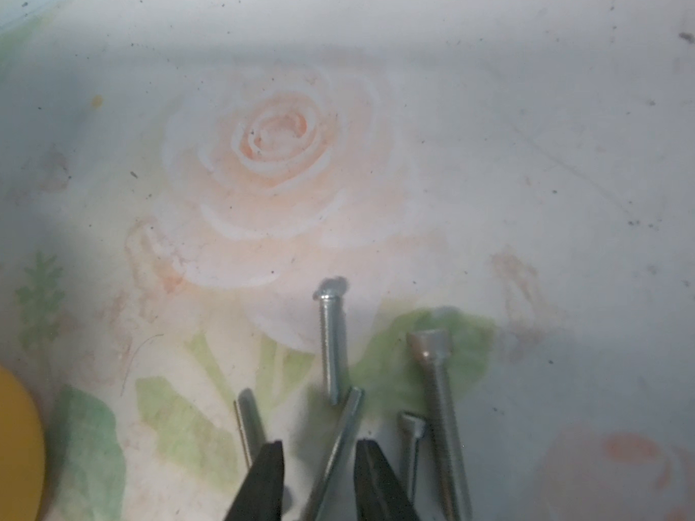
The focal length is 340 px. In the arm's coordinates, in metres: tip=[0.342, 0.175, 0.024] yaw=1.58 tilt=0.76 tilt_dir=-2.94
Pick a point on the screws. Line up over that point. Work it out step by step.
Screws: pixel (332, 344)
Going straight down, the gripper lands at: (319, 446)
Offset right in the picture: about 0.004 m
Offset up in the picture: about 0.029 m
Picture right, in the arm's axes = (cos(yaw), sin(yaw)) = (cos(1.58), sin(1.58)) = (-0.009, 1.000)
Picture up, in the arm's axes = (-sin(yaw), cos(yaw)) = (-1.000, -0.009)
Move = offset right * picture right + offset up * picture up = 0.004 * (-0.009, 1.000) + 0.029 * (-1.000, -0.009) = (-0.029, 0.004) m
Goal = tip + move = (0.342, 0.175) + (-0.029, 0.004) = (0.313, 0.179) m
Distance to move = sqrt((-0.029)^2 + 0.004^2) = 0.029 m
Lined up to begin with (within 0.02 m)? 0.029 >= 0.02, so no
